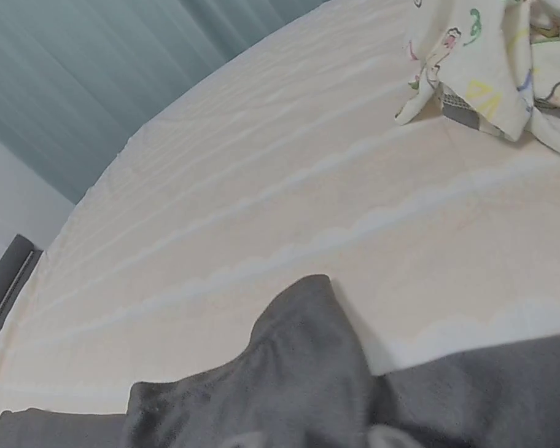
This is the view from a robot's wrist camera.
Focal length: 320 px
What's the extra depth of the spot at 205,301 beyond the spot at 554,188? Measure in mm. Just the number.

100

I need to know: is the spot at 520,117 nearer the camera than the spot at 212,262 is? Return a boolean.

True

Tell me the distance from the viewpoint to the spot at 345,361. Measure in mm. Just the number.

117

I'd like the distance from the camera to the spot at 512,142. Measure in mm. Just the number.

143

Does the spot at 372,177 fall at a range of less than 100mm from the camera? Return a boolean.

False

